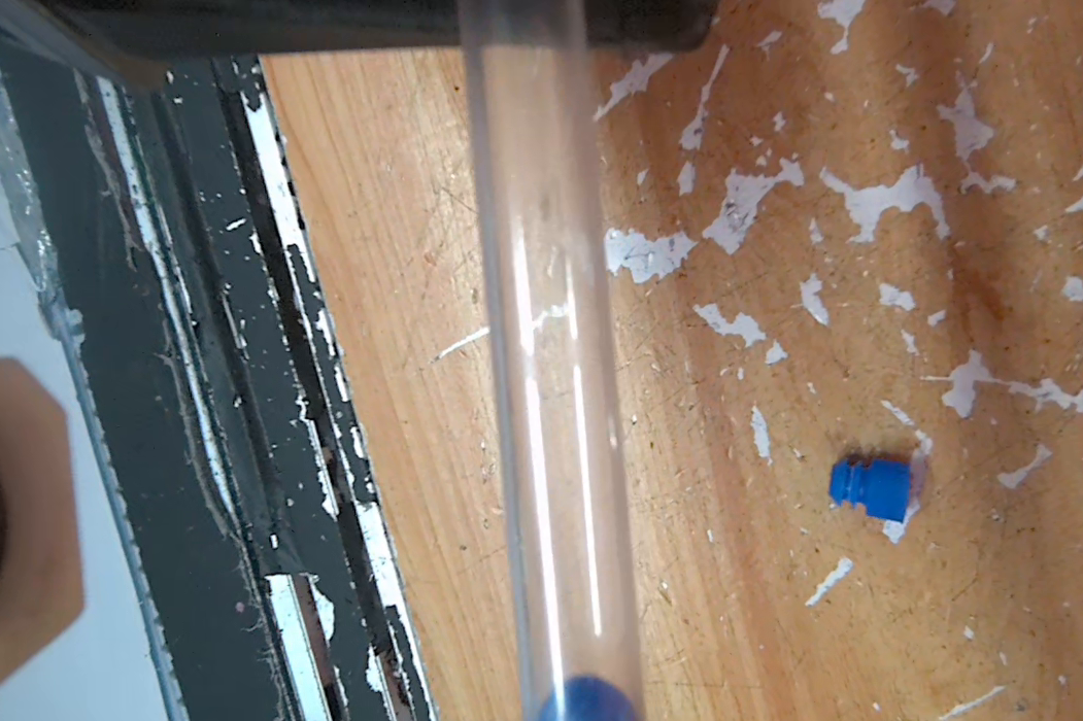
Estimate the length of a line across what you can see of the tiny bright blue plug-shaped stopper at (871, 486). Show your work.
Actual size ≈ 2.2 cm
Endpoints: (830, 480), (910, 493)
Apparent size = √((910 - 830)² + (493 - 480)²) = 81 px
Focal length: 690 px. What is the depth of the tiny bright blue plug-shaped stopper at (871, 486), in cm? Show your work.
Distance = focal length · actual size / apparent size = 690 · 2.2 / 81 = 18.7 cm
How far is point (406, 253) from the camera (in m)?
0.239
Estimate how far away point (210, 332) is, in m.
0.268
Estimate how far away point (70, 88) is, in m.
0.268
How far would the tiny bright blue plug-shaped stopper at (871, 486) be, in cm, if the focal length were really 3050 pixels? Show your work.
Distance = focal length · actual size / apparent size = 3050 · 2.2 / 81 = 82.8 cm
